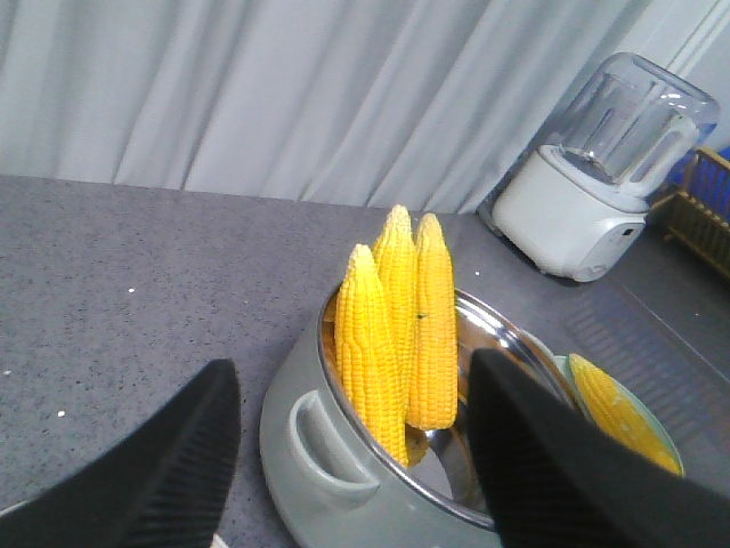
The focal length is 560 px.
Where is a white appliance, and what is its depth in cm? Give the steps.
Location: (574, 206)
Opposite edges: (556, 129), (651, 202)
Size in the image = sqrt((651 - 556)**2 + (202 - 129)**2) = 120 px
True size ~ 20.8 cm
Distance = focal length * true size / size in the image = 560 * 20.8 / 120 = 97.1 cm
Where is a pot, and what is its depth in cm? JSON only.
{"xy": [340, 491], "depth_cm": 33.0}
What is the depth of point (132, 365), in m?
0.478
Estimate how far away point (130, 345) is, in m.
0.494
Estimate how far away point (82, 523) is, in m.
0.063
